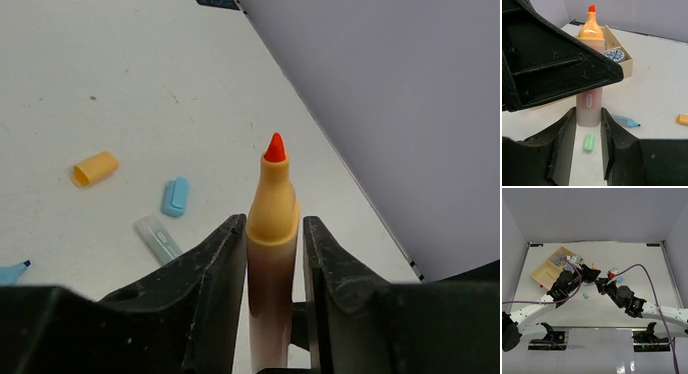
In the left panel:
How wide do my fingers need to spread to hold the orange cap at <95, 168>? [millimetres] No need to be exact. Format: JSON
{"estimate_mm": 26}
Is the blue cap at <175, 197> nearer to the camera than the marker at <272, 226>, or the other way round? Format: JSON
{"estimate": "marker"}
